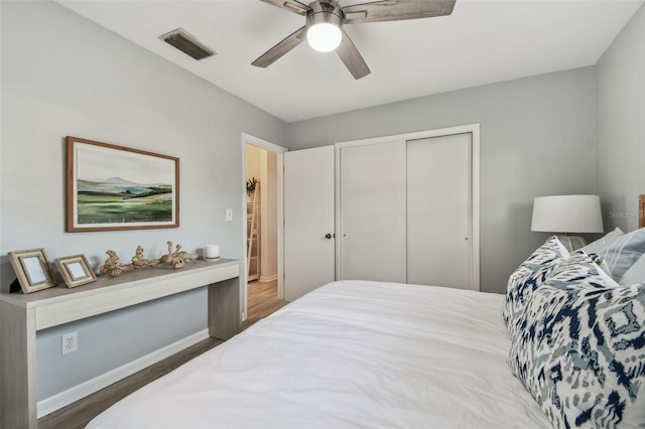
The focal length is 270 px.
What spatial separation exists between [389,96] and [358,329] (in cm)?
265

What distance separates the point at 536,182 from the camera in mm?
2568

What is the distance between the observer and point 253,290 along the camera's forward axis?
4.29m

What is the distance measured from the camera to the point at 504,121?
269 cm

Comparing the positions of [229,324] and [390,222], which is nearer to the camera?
[229,324]

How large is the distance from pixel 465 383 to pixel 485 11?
215 centimetres

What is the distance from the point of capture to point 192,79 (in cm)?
250

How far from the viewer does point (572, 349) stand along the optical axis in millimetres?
618

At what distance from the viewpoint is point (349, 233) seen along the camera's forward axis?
3.44 meters

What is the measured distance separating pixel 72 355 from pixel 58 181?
109 cm

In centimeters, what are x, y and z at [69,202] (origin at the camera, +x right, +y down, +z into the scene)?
(-158, -7, 170)

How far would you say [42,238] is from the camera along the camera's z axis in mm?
1599

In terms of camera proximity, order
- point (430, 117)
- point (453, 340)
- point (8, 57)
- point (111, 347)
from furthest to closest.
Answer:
point (430, 117) > point (111, 347) > point (8, 57) > point (453, 340)

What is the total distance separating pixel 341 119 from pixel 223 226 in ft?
6.50

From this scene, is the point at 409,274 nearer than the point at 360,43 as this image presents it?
No

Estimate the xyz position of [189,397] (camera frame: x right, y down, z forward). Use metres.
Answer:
(-0.36, 0.50, 0.75)

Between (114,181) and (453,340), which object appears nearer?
(453,340)

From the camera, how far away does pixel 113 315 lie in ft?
6.29

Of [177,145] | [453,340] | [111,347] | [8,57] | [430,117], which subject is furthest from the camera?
[430,117]

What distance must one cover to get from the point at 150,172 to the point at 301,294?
2.27 m

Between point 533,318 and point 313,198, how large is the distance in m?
2.90

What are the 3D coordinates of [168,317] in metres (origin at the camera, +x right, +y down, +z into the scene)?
(-1.30, 0.87, 2.30)

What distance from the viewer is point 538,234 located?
2.54m
